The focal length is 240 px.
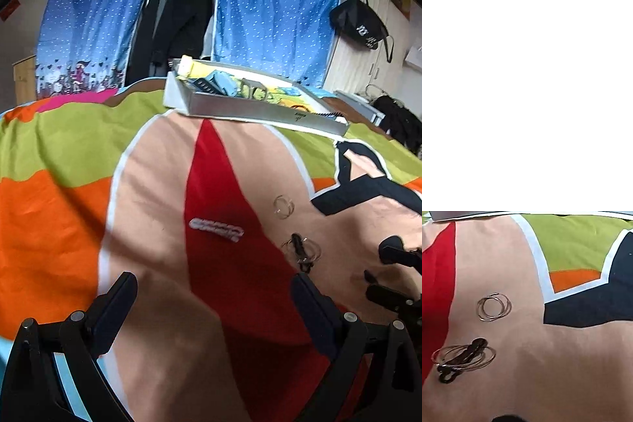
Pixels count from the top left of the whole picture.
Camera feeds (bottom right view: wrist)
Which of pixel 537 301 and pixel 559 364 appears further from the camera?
pixel 537 301

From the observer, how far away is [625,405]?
151 millimetres

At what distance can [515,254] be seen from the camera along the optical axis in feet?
0.864

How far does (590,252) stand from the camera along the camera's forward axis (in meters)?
0.233

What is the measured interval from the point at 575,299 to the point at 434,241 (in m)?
0.213

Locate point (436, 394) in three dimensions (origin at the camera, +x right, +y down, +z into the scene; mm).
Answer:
(-69, 58, 163)

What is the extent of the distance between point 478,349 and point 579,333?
3.55 inches

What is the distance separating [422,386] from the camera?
17.1 centimetres

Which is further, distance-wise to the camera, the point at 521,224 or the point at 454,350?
the point at 521,224

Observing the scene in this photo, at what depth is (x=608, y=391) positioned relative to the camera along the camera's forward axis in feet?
0.526

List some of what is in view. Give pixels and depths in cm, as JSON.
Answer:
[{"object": "bed cover", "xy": [581, 359], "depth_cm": 18.4}]

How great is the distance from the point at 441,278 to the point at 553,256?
139mm

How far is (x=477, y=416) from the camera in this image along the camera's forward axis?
128 millimetres

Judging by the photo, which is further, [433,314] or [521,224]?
[521,224]

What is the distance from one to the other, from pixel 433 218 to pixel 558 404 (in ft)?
1.009

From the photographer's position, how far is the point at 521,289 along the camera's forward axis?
248 millimetres

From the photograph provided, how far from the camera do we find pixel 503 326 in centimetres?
22.7

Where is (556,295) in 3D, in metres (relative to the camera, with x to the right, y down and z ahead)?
(0.029, -0.021, 0.233)
